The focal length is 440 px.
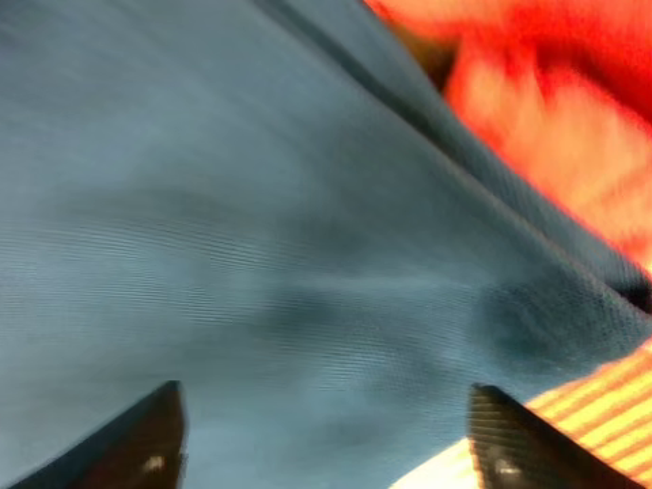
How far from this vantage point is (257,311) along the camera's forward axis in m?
0.12

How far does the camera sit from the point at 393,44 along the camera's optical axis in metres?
0.09

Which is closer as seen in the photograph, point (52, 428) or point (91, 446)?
point (91, 446)

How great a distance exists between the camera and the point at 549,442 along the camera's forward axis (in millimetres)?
66

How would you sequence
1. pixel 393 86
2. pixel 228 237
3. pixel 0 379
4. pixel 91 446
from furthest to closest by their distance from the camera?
pixel 0 379, pixel 228 237, pixel 393 86, pixel 91 446

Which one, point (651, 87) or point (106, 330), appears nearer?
point (651, 87)

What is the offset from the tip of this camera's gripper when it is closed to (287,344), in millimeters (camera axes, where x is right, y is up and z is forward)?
(-13, 6, 32)

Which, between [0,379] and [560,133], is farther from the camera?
[0,379]

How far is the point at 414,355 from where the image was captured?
121 mm

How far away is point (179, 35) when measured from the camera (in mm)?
99

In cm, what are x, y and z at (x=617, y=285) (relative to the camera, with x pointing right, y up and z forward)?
(6.1, -0.9, 9.0)

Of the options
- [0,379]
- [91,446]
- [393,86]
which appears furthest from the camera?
[0,379]

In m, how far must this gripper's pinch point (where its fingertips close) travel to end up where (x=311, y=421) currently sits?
0.05

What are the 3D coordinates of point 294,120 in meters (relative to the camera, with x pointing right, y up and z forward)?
(-0.007, 0.029, 0.101)

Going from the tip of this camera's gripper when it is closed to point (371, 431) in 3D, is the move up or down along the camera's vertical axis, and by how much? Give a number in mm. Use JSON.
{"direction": "down", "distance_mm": 23}

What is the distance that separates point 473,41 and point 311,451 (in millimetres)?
124

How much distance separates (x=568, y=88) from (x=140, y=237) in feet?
0.35

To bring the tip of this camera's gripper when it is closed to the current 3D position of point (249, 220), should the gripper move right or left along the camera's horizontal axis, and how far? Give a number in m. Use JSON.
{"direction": "left", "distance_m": 0.022}

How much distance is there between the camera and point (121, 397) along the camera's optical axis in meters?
0.14

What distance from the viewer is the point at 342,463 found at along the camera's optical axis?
14.1cm

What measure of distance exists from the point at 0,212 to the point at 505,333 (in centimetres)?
14.0

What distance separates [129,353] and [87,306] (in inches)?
0.75

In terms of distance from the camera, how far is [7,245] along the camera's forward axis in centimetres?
12.8

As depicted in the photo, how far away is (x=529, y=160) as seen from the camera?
0.273 ft

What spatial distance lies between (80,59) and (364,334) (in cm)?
9.9

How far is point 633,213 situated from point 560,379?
4.6 centimetres

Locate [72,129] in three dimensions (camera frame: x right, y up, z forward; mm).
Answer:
(-64, 29, 112)
